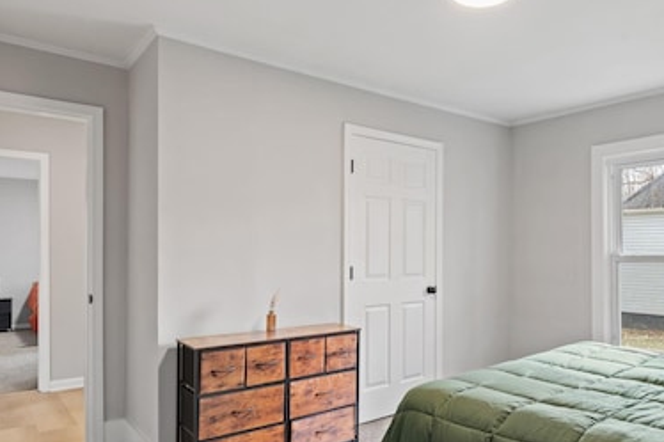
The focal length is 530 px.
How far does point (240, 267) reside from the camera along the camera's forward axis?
3421 mm

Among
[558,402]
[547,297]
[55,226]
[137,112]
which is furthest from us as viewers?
[55,226]

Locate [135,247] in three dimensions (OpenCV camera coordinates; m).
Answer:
(-1.18, 0.18, 3.56)

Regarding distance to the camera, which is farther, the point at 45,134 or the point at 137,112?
the point at 45,134

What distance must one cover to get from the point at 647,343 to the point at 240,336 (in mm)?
3052

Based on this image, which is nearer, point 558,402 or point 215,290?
point 558,402

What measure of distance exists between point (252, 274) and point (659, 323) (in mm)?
3047

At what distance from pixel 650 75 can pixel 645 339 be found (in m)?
2.00

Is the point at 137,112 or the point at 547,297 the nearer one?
the point at 137,112

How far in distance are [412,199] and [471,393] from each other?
2516mm

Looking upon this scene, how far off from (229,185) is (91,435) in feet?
5.98

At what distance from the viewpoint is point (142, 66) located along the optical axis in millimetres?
3533

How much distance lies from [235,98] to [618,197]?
3.02 meters

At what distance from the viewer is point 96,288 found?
12.0ft

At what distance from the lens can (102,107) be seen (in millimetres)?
3748

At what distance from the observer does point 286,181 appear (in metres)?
3.64

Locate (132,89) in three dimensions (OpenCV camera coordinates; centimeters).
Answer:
(-124, -83, 374)

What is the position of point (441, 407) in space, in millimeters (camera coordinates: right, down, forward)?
(398, 675, 1843)

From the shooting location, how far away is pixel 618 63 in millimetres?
3246

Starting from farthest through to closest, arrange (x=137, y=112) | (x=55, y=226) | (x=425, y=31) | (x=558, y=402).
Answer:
(x=55, y=226), (x=137, y=112), (x=425, y=31), (x=558, y=402)

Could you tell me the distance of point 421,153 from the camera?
433 centimetres

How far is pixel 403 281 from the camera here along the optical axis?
4.17 m

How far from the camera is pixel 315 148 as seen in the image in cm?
377
